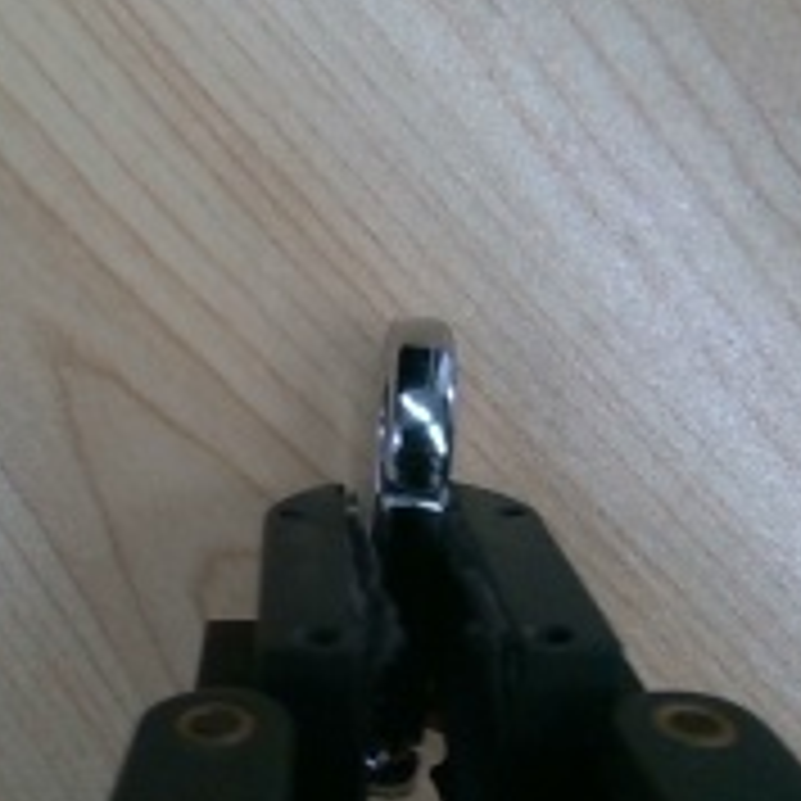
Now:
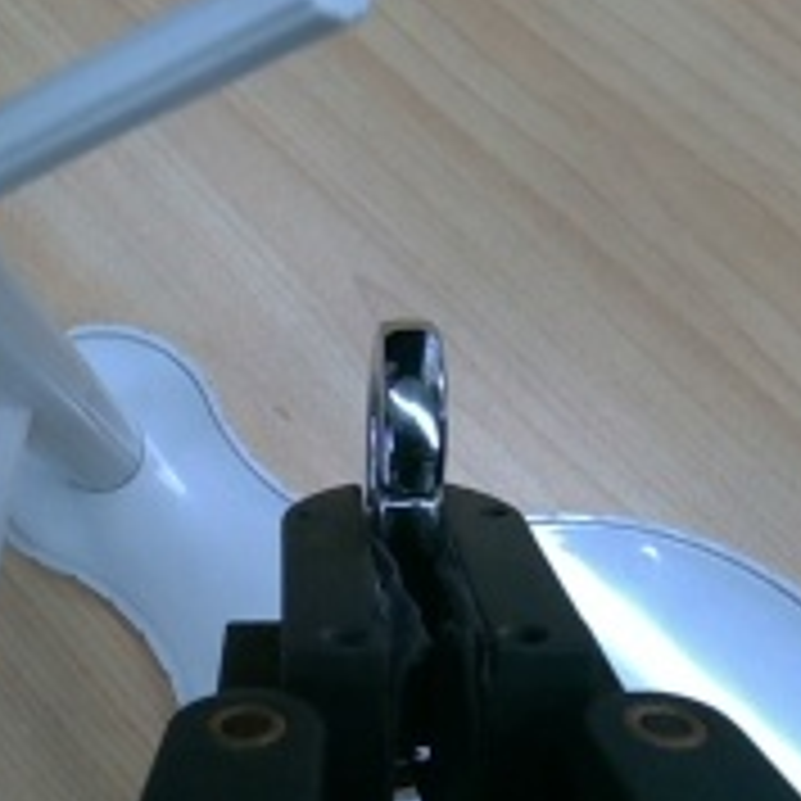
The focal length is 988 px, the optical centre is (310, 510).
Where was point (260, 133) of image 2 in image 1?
out of view
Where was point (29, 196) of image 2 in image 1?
out of view
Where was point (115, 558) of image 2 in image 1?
out of view
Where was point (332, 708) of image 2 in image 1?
on the gripper
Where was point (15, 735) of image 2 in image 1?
out of view
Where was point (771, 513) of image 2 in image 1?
out of view
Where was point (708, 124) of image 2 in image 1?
out of view
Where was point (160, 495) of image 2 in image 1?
out of view
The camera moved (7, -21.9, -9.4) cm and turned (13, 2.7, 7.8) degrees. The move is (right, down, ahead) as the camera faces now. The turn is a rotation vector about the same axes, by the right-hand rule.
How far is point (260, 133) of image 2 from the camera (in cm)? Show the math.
Match in image 1: out of view, so can't triangulate
Depth by eye ≈ 25.0 cm
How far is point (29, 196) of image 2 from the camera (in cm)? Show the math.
Match in image 1: out of view, so can't triangulate
Depth by eye ≈ 25.0 cm
